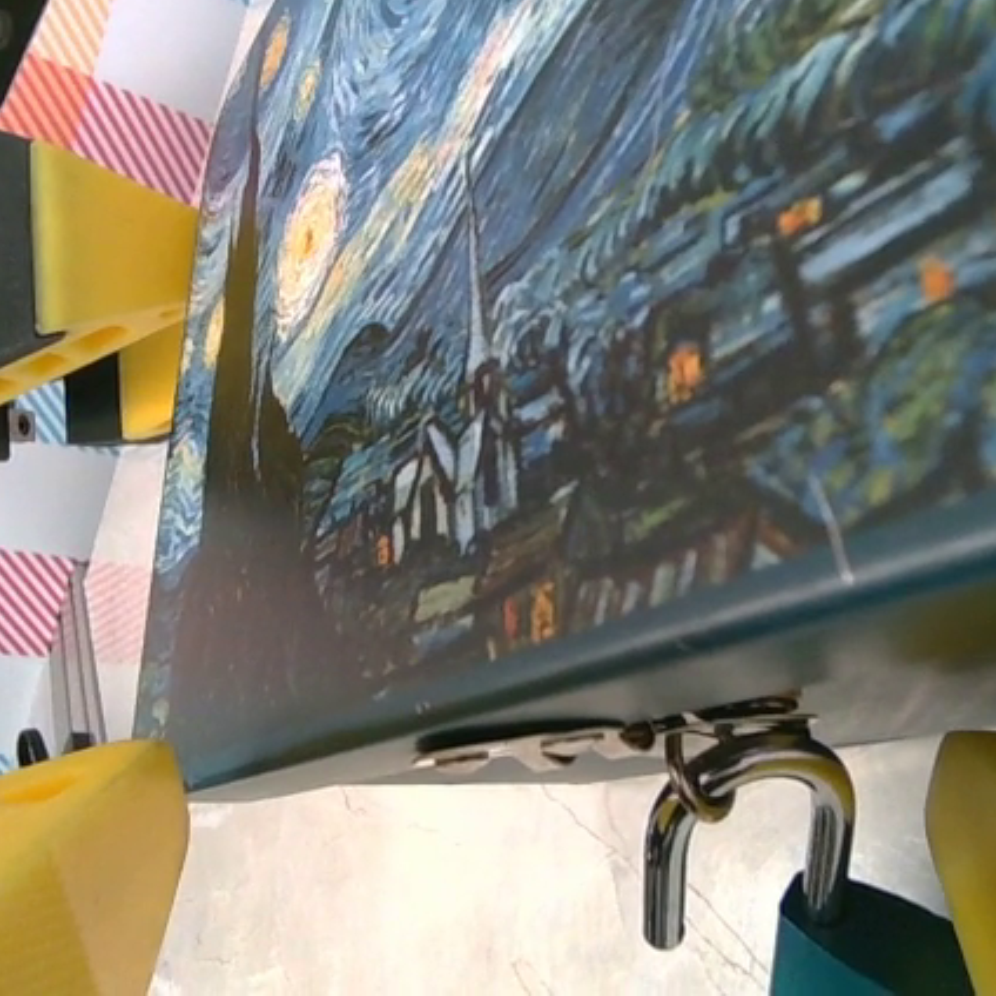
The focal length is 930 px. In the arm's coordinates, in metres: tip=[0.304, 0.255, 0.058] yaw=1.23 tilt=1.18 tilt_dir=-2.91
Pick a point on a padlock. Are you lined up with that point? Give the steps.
Padlock: pixel (832, 903)
Spot straight below the gripper: (553, 783)
Gap right in the picture ≈ 0.013 m
Gap up in the picture ≈ -0.011 m
Picture right, in the arm's axes = (cos(yaw), sin(yaw)) = (cos(1.23), sin(1.23)) = (0.334, 0.942)
Picture up, in the arm's axes = (-sin(yaw), cos(yaw)) = (-0.942, 0.334)
Move = gap right × picture right + gap up × picture up = 0.013 × (0.334, 0.942) + (-0.011) × (-0.942, 0.334) = (0.015, 0.009) m
Target = tip + move = (0.304, 0.255) + (0.015, 0.009) = (0.319, 0.264) m
Length of the move = √(0.015² + 0.009²) = 0.017 m
Lined up (within 0.02 m)? 0.017 < 0.02, so yes
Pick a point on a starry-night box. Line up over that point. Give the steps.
Starry-night box: pixel (738, 221)
Spot straight below the gripper: (553, 783)
Gap right in the picture ≈ 0.053 m
Gap up in the picture ≈ 0.024 m
Picture right, in the arm's axes = (cos(yaw), sin(yaw)) = (cos(1.23), sin(1.23)) = (0.334, 0.942)
Picture up, in the arm's axes = (-sin(yaw), cos(yaw)) = (-0.942, 0.334)
Move = gap right × picture right + gap up × picture up = 0.053 × (0.334, 0.942) + 0.024 × (-0.942, 0.334) = (-0.005, 0.058) m
Target = tip + move = (0.304, 0.255) + (-0.005, 0.058) = (0.299, 0.313) m
Length of the move = √((-0.005)² + 0.058²) = 0.058 m
Lined up to begin with (within 0.02 m)? 0.058 ≥ 0.02, so no
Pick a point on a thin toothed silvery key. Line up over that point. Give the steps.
Thin toothed silvery key: pixel (550, 750)
Spot straight below the gripper: (553, 783)
Gap right in the picture ≈ 0.020 m
Gap up in the picture ≈ 0.001 m
Picture right, in the arm's axes = (cos(yaw), sin(yaw)) = (cos(1.23), sin(1.23)) = (0.334, 0.942)
Picture up, in the arm's axes = (-sin(yaw), cos(yaw)) = (-0.942, 0.334)
Move = gap right × picture right + gap up × picture up = 0.020 × (0.334, 0.942) + 0.001 × (-0.942, 0.334) = (0.006, 0.019) m
Target = tip + move = (0.304, 0.255) + (0.006, 0.019) = (0.310, 0.274) m
Length of the move = √(0.006² + 0.019²) = 0.01992 m
Lined up to begin with (within 0.02 m)? 0.01992 < 0.02, so yes
